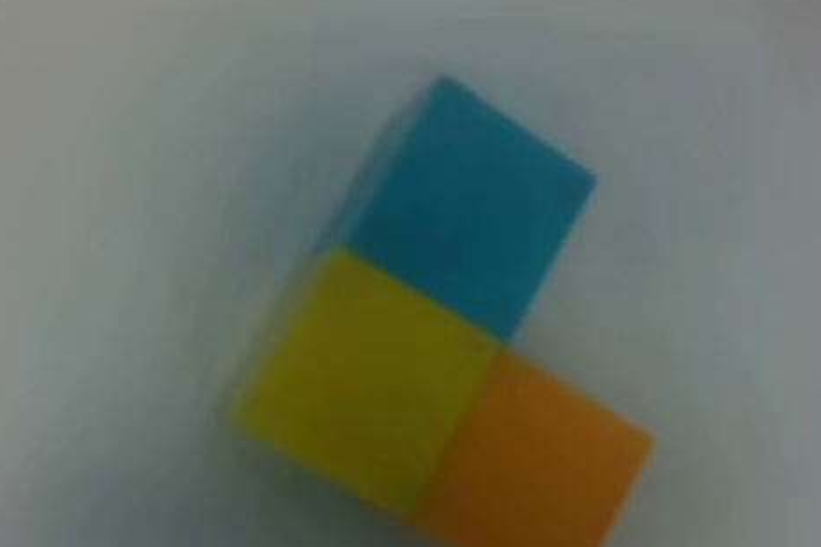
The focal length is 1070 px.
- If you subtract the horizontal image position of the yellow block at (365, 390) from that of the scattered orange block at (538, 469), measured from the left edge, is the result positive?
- Yes.
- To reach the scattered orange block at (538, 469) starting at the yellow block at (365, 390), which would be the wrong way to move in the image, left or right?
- Left.
